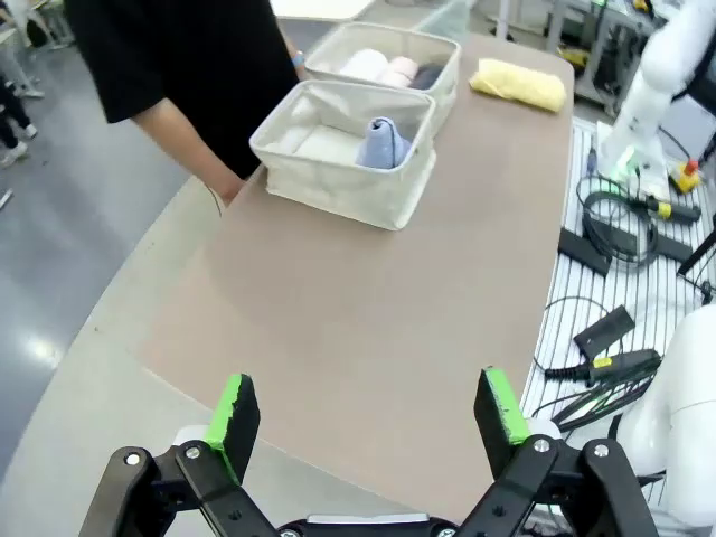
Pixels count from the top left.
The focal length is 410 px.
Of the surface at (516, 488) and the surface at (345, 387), the surface at (516, 488) is higher.
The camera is 0.570 m above the table.
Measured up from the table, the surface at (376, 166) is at 0.133 m.
